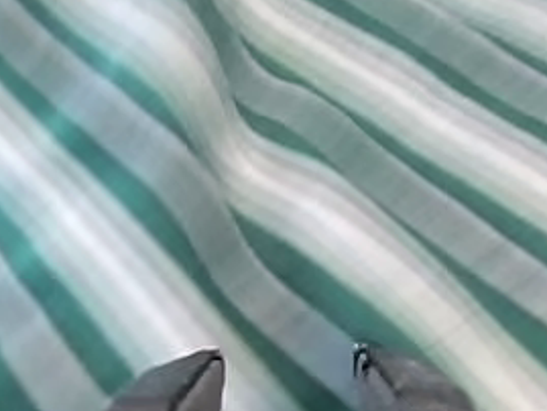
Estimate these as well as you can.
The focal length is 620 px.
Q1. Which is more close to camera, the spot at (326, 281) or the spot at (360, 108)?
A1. That would be the spot at (326, 281).

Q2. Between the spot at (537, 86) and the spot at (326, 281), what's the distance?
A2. About 82 mm, straight-line.

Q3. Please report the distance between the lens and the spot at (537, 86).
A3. Depth: 159 mm.

